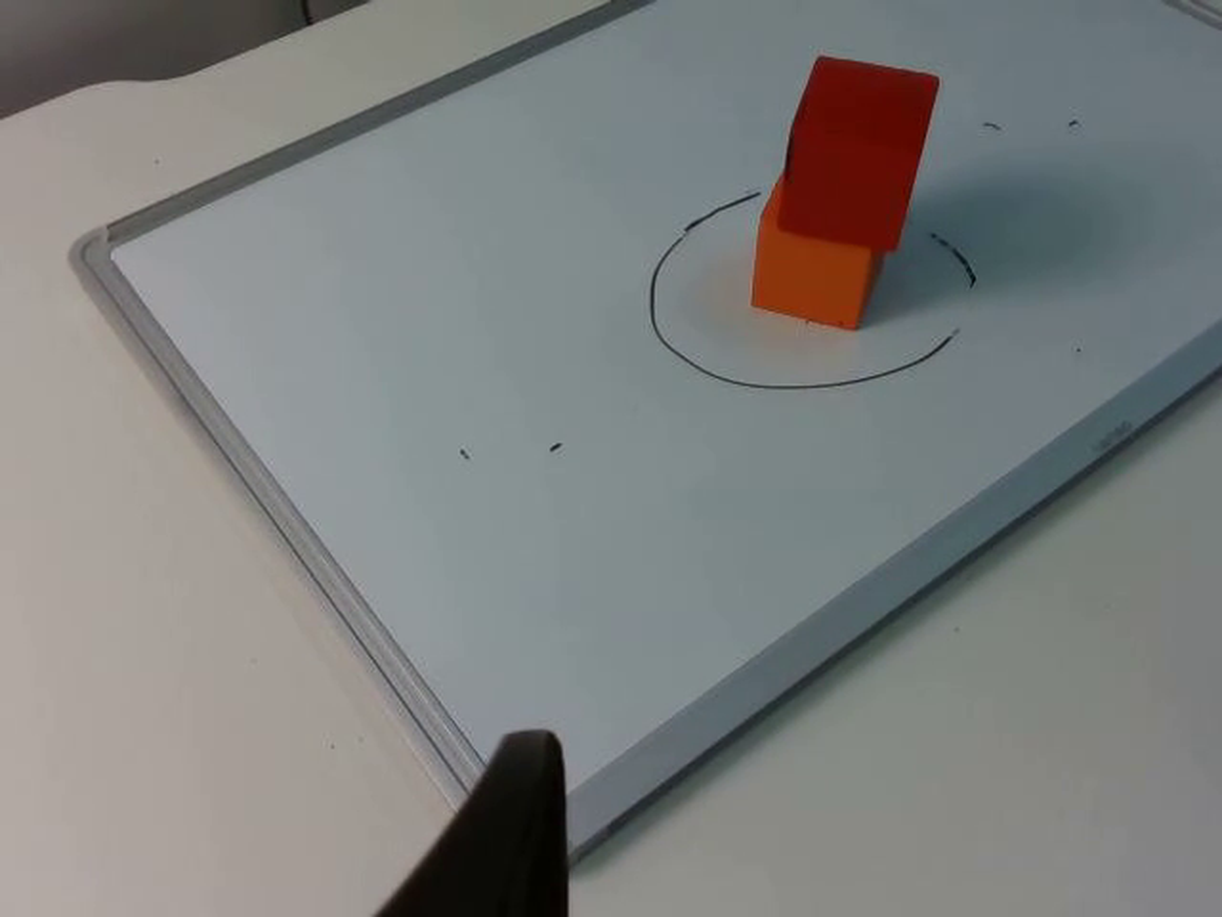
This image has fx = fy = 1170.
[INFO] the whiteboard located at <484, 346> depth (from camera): 0.522 m
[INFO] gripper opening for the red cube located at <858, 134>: 0.049 m
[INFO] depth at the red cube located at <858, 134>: 0.446 m
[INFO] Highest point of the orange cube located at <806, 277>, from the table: 0.052 m
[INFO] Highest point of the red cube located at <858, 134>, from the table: 0.112 m
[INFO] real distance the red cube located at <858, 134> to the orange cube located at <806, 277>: 0.073 m
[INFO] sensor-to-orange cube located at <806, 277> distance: 0.503 m
